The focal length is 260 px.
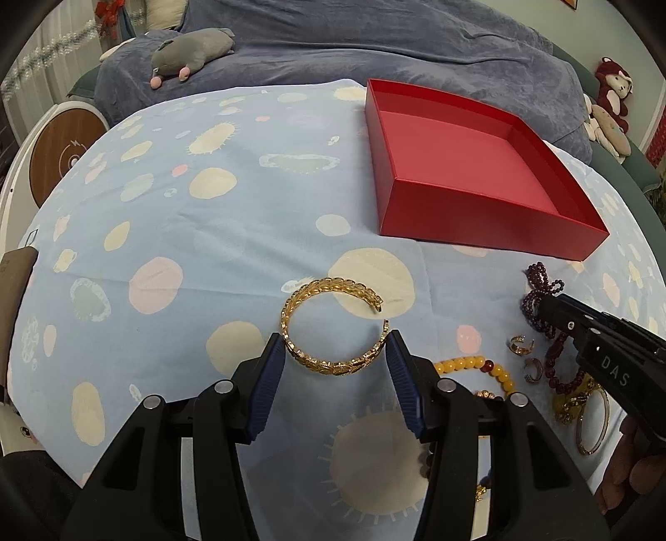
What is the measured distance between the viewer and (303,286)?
14.9 cm

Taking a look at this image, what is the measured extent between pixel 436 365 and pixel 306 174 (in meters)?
0.179

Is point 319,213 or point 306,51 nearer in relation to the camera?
point 319,213

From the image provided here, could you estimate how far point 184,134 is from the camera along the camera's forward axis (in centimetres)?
26.5

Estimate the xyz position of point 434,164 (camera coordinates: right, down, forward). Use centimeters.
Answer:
(10.4, -10.9, 23.3)

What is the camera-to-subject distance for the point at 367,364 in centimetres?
12.8

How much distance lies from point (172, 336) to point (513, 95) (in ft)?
4.099

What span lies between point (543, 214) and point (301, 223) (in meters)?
0.181

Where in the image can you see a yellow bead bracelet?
(475,363)

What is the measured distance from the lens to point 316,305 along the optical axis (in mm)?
147

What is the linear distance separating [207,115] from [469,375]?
0.427 m

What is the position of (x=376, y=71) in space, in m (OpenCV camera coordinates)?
(0.138, -0.647, 0.641)

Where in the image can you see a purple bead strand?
(541, 291)

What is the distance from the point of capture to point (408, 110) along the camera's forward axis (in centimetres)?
29.4

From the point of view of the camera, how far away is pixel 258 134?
0.252 metres

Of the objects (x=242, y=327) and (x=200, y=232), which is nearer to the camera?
(x=242, y=327)

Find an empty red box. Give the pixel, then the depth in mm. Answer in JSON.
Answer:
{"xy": [465, 166], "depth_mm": 239}

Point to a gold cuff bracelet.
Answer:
(328,328)

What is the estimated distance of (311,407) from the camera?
11.6cm

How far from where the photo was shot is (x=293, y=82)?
2.146 feet

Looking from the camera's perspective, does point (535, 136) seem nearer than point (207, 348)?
No

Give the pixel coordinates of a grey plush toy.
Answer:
[192,50]

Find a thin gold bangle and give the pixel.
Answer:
(593, 424)
